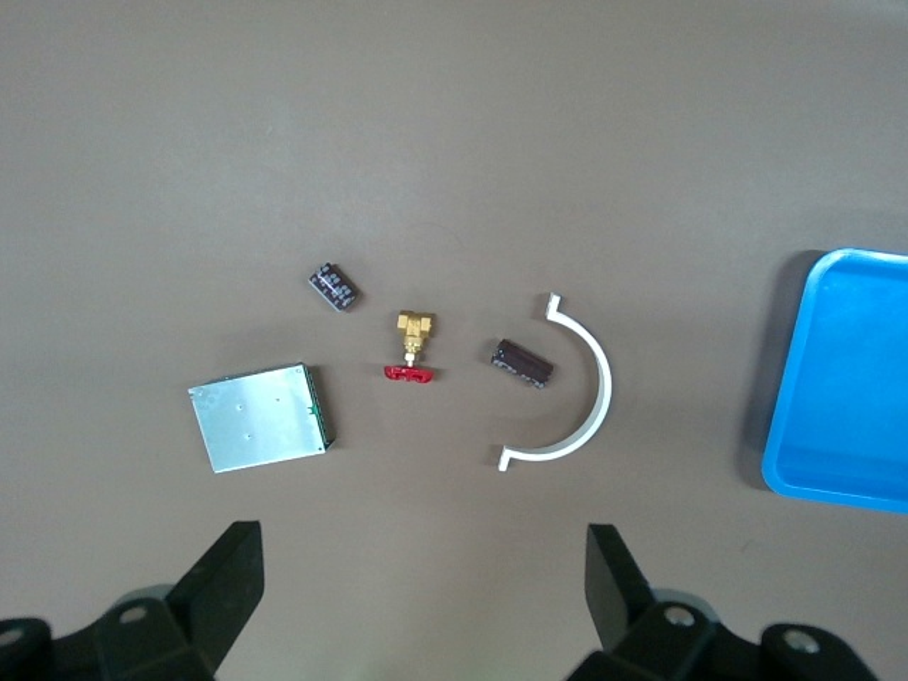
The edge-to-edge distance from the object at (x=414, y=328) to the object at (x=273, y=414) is 0.099 m.
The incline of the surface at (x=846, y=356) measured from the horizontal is 0°.
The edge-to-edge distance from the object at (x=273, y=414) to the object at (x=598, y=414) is 0.180 m.
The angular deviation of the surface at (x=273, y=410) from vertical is 90°.
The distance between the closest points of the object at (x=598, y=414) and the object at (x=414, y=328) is 0.112 m.
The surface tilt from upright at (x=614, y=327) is 90°.
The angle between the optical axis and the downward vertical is 10°.
